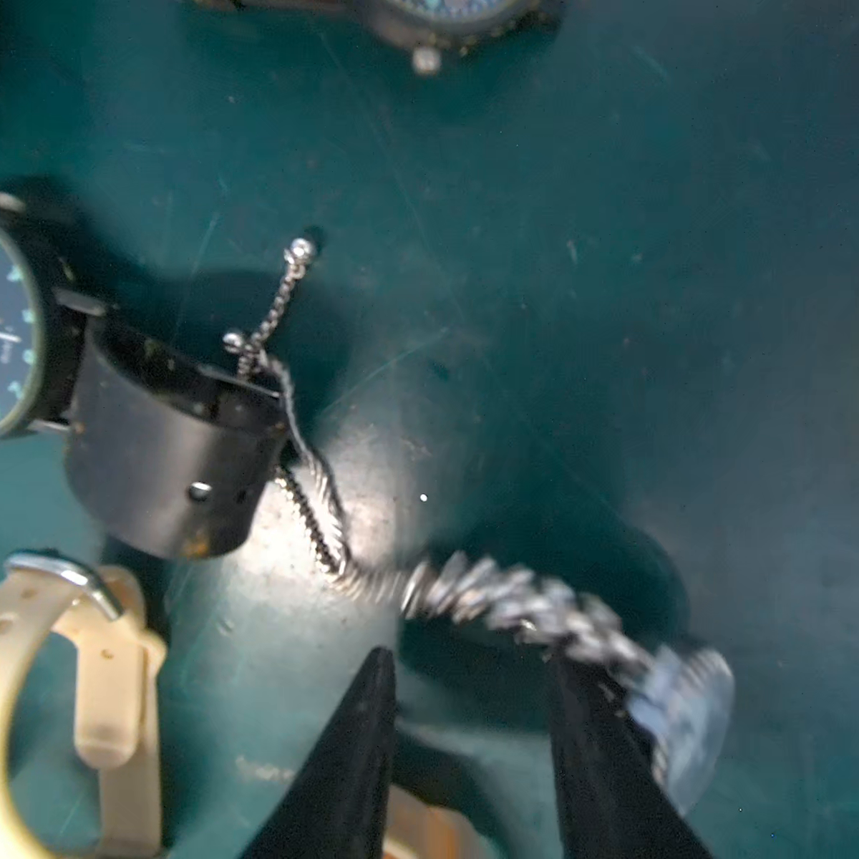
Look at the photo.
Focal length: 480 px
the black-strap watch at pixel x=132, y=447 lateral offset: Left 4.9 centimeters.
